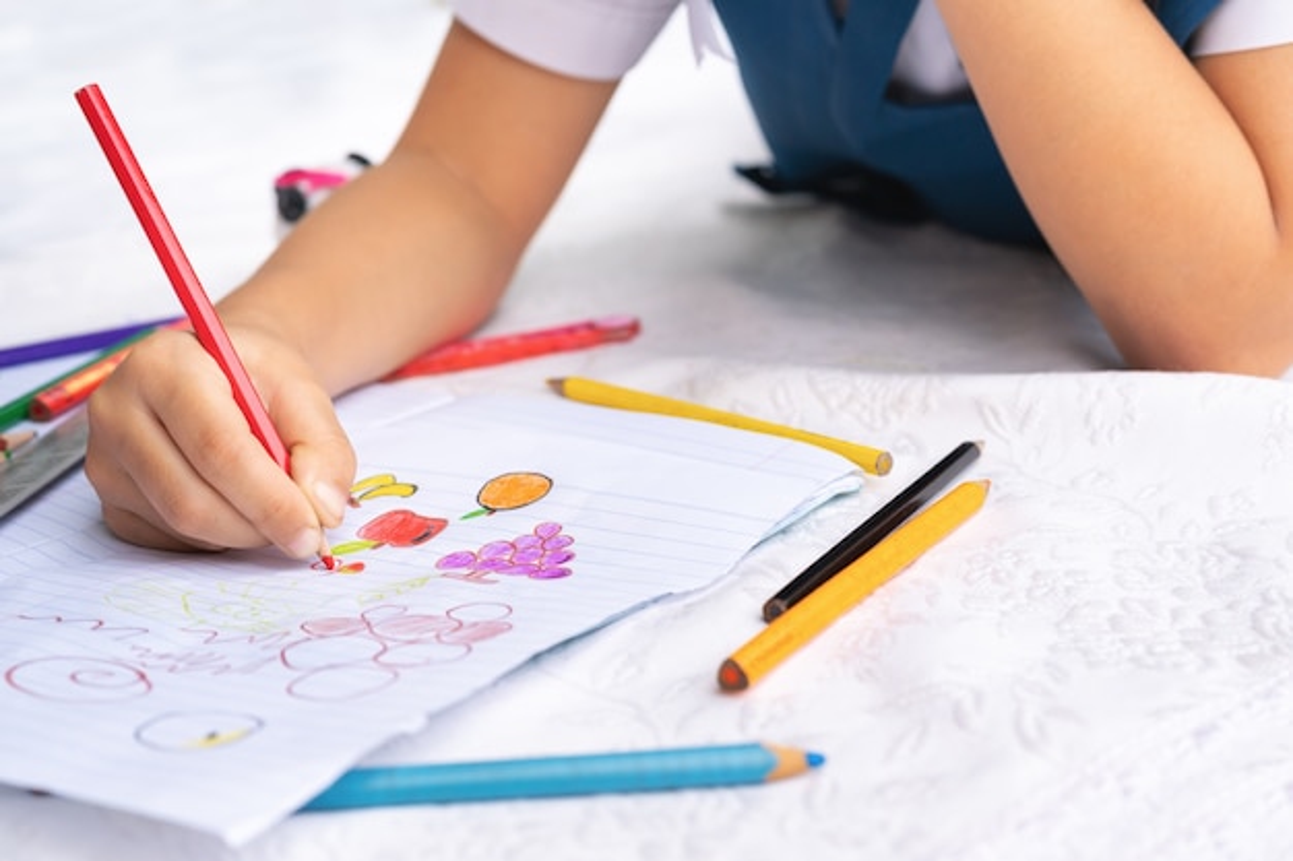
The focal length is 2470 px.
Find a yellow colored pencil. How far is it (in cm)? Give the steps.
Position in the image: (717, 418)
Endpoints: (548, 380), (891, 459)
Apparent span = √((891 - 548)² + (459 - 380)²) = 352 px
Physical span ≈ 11.9 cm
Depth = focal length × physical span / apparent span = 2470 × 11.9 / 352 = 83.5 cm
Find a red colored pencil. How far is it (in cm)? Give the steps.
Position in the image: (184, 275)
Endpoints: (85, 89), (333, 564)
Apparent span = √((333 - 85)² + (564 - 89)²) = 536 px
Physical span ≈ 15.7 cm
Depth = focal length × physical span / apparent span = 2470 × 15.7 / 536 = 72.3 cm
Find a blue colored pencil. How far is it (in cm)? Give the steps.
Position in the image: (562, 777)
Endpoints: (306, 806), (823, 760)
Apparent span = √((823 - 306)² + (806 - 760)²) = 519 px
Physical span ≈ 12.9 cm
Depth = focal length × physical span / apparent span = 2470 × 12.9 / 519 = 61.4 cm
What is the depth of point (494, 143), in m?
0.967
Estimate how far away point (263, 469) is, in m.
0.717
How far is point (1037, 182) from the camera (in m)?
0.842
